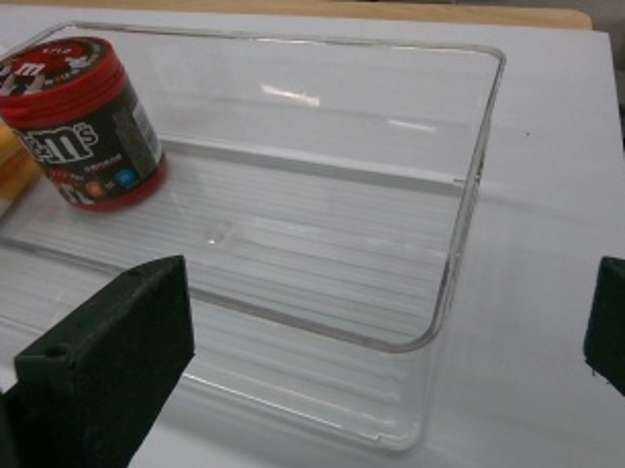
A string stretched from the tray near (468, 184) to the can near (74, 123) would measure 20.5 centimeters.
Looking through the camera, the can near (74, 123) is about 21.6 centimeters away.
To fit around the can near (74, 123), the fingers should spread 6.0 centimeters.
